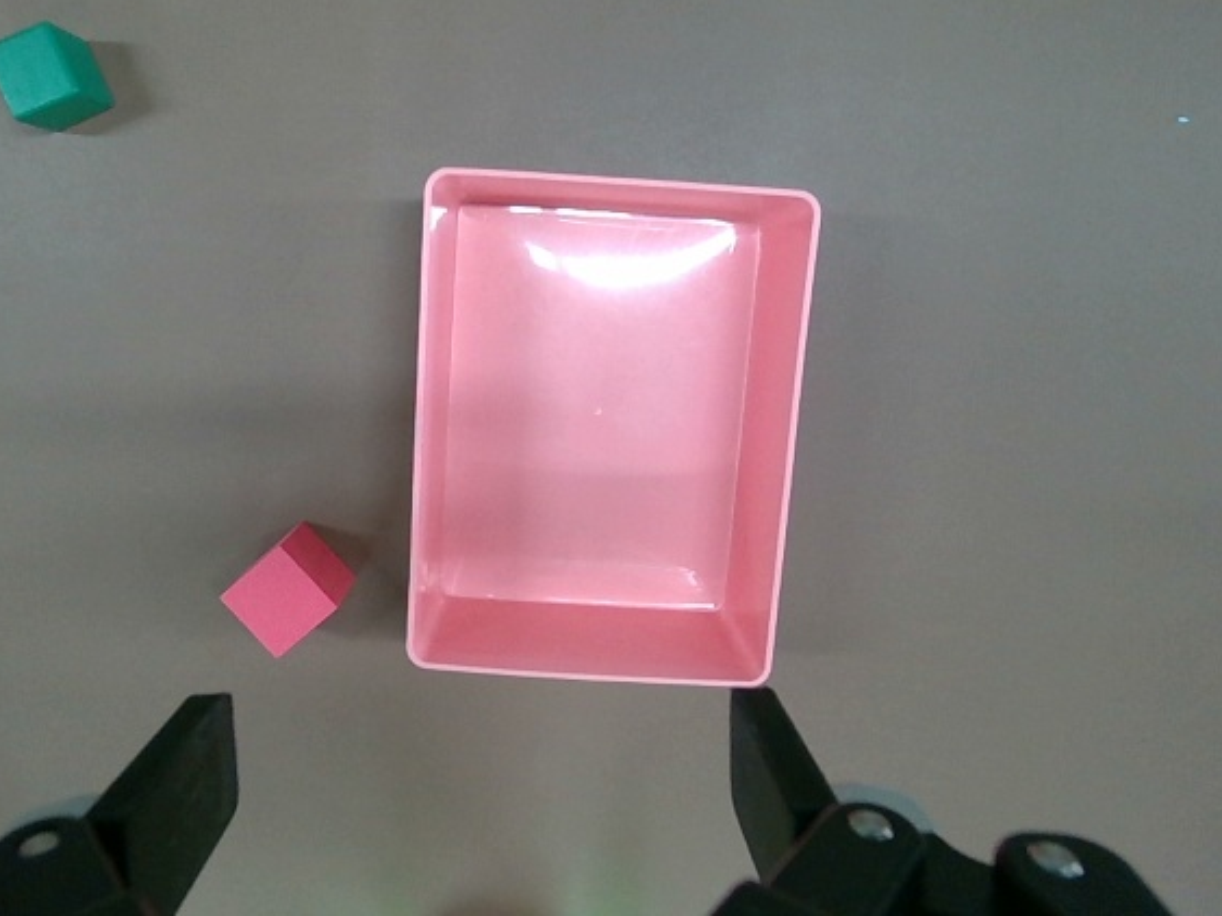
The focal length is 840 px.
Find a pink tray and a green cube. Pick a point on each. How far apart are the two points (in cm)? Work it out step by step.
Pink tray: at (613, 324), depth ≈ 61.2 cm
Green cube: at (48, 79), depth ≈ 54.4 cm
Gap across the image ≈ 40.5 cm
Depth gap = 61.2 - 54.4 = 6.8 cm
Distance = √(gap across the image² + depth gap²) = √(40.5² + 6.8²) = 41.1 cm
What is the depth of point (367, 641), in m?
0.65
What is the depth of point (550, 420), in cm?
62.4
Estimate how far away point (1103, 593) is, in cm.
64.1
